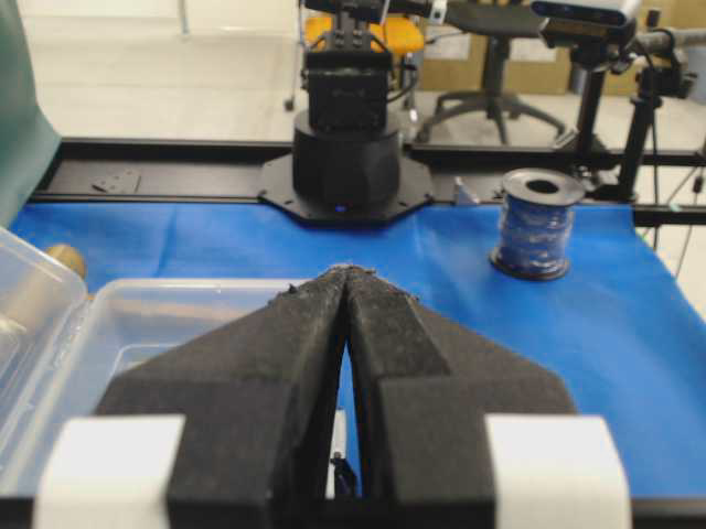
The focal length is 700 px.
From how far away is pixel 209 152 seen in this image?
30.38 inches

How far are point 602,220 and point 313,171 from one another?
0.902 ft

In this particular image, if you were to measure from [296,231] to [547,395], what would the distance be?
575mm

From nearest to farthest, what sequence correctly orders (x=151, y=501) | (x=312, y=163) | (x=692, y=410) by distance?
(x=151, y=501) < (x=692, y=410) < (x=312, y=163)

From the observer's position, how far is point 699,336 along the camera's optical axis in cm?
50.5

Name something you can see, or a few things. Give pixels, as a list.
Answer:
- box (145, 314)

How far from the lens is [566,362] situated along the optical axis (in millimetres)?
116

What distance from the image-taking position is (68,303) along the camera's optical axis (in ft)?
1.434

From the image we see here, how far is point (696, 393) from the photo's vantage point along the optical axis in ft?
0.293

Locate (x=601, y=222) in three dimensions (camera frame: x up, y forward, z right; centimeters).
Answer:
(3.6, 65.9, 24.6)

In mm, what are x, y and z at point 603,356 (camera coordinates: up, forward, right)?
(-14, 103, 39)

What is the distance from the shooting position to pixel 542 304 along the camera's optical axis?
13.0cm

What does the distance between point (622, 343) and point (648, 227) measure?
642 millimetres

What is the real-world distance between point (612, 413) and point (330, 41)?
537 millimetres

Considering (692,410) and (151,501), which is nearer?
(151,501)

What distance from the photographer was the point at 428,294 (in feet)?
1.802

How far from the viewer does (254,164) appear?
29.96 inches
